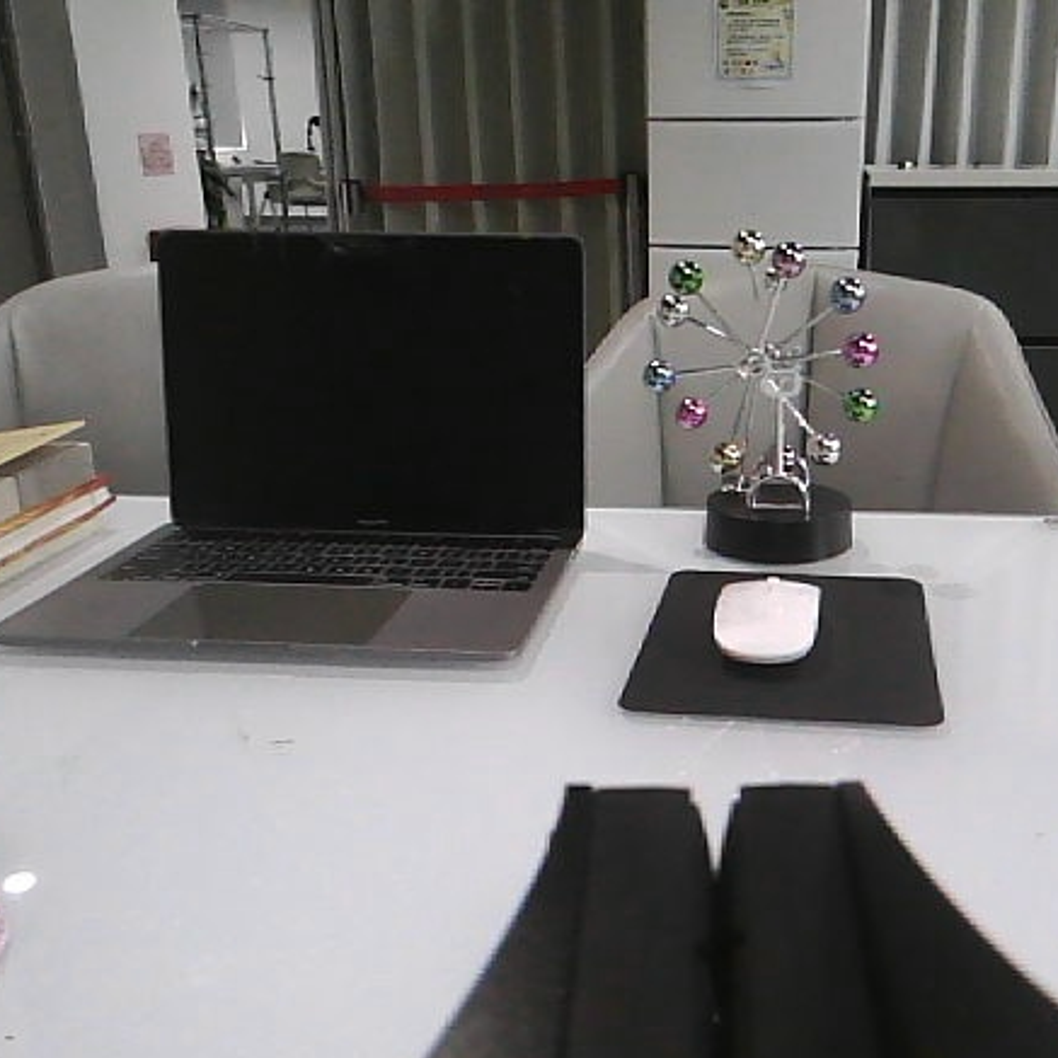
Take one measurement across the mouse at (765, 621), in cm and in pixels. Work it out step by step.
Actual size ≈ 5.7 cm
Edges: (713, 621), (817, 621)
Apparent size = 817 − 713 = 104 px
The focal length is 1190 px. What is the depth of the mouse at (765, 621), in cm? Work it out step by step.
Depth = focal length × actual size ÷ apparent size = 1190 × 5.7 ÷ 104 = 65.2 cm
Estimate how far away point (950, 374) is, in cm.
103.4
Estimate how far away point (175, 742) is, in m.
0.575
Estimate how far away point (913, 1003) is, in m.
0.083
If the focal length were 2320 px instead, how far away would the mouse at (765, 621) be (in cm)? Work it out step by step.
Depth = focal length × actual size ÷ apparent size = 2320 × 5.7 ÷ 104 = 127.2 cm
